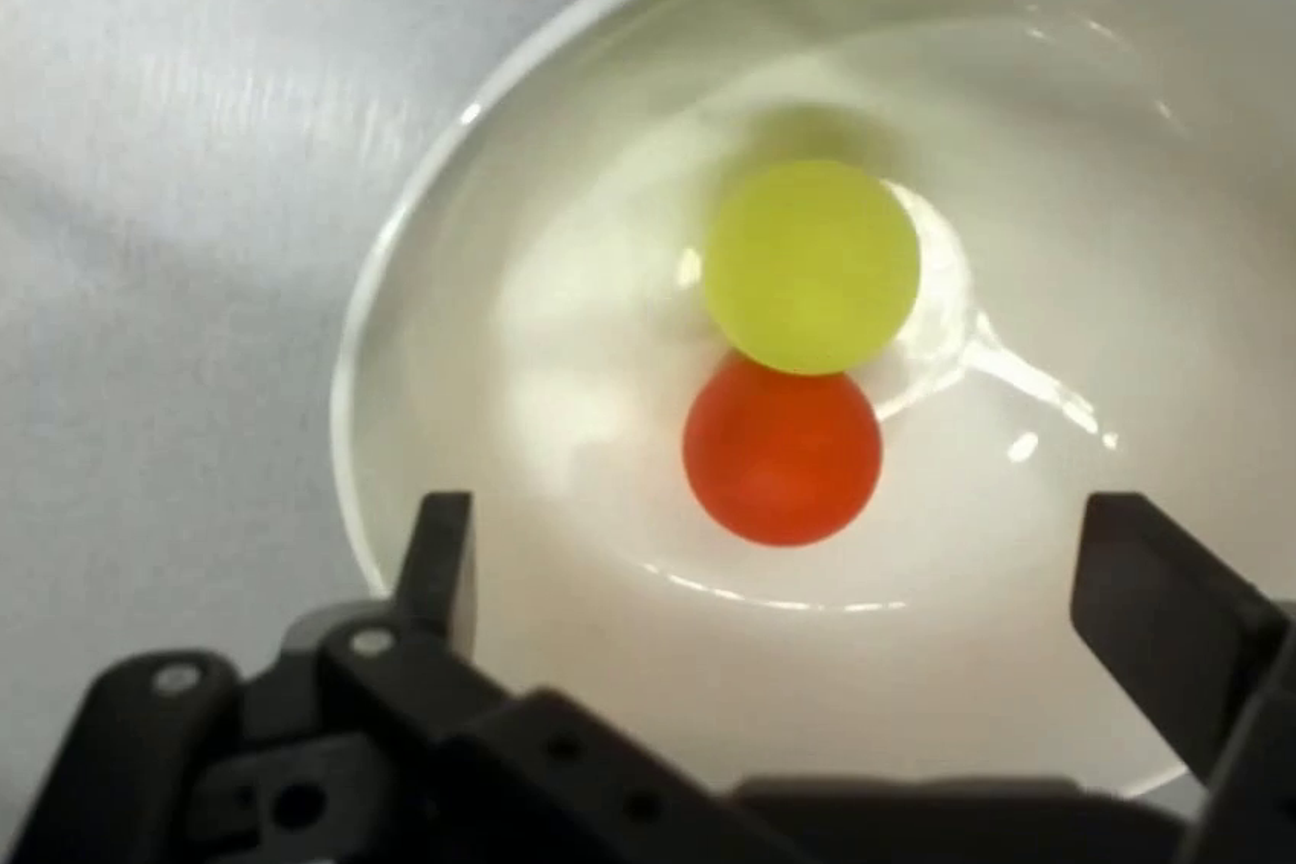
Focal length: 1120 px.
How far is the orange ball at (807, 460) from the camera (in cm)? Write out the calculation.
Actual size ≈ 3.8 cm
Endpoints: (682, 439), (879, 473)
Apparent size = √((879 − 682)² + (473 − 439)²) = 200 px
Depth = focal length × actual size / apparent size = 1120 × 3.8 / 200 = 21.3 cm
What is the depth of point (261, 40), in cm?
21.9
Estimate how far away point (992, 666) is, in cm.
23.2
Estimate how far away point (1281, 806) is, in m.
0.085
